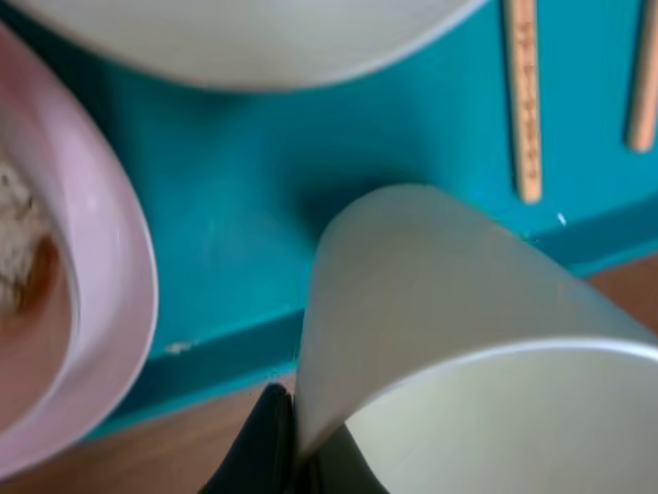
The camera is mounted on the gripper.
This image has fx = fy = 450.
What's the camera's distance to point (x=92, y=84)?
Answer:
11.1 cm
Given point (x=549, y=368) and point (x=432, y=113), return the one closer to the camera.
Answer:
point (x=549, y=368)
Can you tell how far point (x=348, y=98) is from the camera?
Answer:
13.3 cm
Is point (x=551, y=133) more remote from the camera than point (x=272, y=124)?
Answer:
yes
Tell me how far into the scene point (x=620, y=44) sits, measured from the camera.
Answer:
14.7 cm
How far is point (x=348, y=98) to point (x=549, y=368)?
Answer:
9.2 cm
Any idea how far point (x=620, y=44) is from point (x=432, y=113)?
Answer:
6.4 cm
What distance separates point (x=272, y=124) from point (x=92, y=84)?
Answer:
4.9 cm
